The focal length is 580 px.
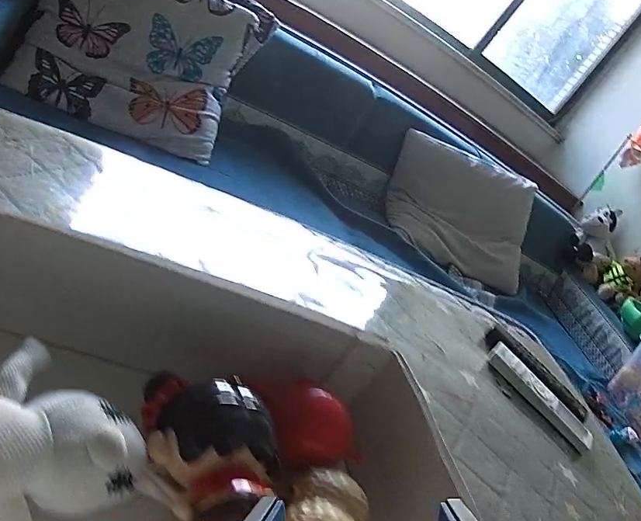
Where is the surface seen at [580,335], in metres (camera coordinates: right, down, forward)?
(1.029, 0.272, 2.121)

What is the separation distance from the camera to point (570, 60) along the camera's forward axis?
2832mm

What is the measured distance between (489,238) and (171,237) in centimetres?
174.8

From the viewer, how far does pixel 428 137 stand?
78.44 inches

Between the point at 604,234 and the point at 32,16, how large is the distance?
2.350m

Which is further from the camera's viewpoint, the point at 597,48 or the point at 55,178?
the point at 597,48

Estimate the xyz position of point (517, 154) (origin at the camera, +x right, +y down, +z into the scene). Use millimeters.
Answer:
(943, -547, 2695)

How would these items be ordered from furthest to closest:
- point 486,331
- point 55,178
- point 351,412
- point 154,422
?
point 486,331 → point 55,178 → point 351,412 → point 154,422

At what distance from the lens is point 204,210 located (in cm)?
52.8

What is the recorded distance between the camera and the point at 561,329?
2.146m

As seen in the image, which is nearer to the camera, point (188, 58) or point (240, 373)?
point (240, 373)

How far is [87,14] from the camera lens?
133.7cm

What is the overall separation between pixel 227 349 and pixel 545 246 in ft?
7.255

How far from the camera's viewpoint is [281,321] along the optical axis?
31.5 cm

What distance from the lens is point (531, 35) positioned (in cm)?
273.0

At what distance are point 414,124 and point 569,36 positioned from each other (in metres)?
1.442

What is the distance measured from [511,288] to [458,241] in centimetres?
27.4

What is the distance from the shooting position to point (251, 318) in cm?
31.0

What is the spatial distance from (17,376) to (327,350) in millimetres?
179

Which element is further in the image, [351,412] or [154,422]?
[351,412]

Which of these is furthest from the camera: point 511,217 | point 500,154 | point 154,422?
point 500,154

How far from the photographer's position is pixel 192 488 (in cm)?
22.2

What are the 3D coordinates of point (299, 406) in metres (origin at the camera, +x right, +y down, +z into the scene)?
(-0.011, 0.074, 0.289)
